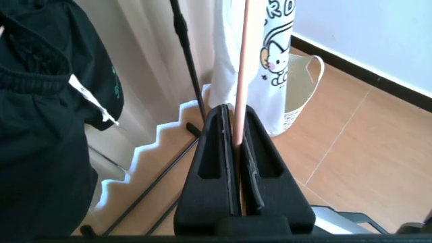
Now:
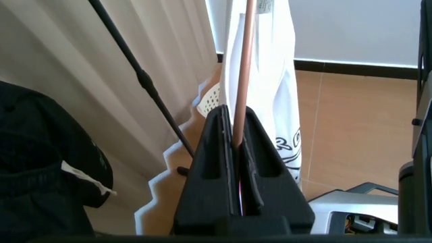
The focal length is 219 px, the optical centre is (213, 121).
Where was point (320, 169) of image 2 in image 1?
[322, 180]
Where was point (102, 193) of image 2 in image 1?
[104, 119]
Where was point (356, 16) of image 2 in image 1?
out of view
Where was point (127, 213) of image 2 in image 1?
[129, 145]
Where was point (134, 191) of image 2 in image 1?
[141, 128]
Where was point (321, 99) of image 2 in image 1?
[357, 113]
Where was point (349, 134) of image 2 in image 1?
[368, 159]
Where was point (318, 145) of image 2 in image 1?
[331, 157]
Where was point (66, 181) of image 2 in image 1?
[71, 96]
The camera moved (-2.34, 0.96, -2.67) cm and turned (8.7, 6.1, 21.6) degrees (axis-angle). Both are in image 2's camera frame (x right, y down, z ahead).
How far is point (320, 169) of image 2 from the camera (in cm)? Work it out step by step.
In image 1: (322, 180)
Lens distortion: small
With the camera's turn undone = (322, 180) rotated by (-8.7, -6.1, -21.6) degrees = (318, 172)
Shift in y = 172 - 169 = 3 px, too small to triangulate
Estimated depth ~ 116.3 cm
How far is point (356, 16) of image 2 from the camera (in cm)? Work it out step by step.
In image 1: out of view, so can't triangulate
Estimated depth ~ 114.8 cm
